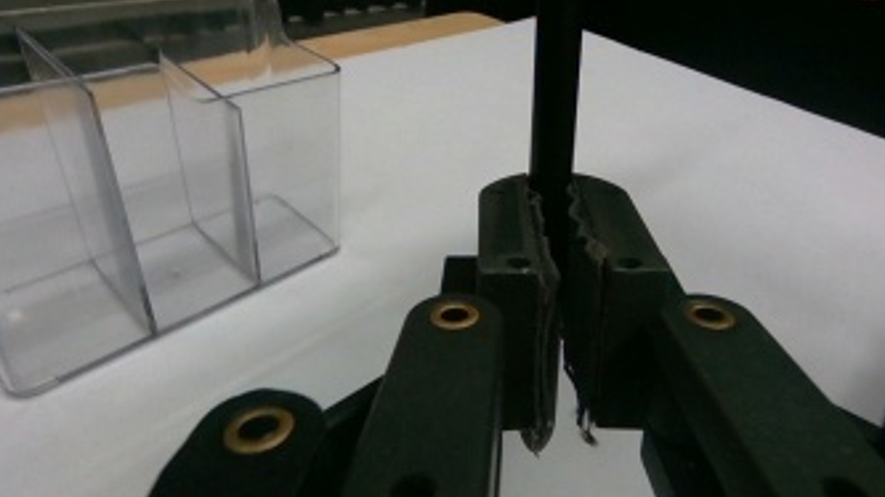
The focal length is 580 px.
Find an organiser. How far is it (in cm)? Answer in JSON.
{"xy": [136, 115], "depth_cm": 16.8}
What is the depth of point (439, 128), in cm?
37.5
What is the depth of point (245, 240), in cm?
21.9
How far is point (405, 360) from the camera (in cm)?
6.4
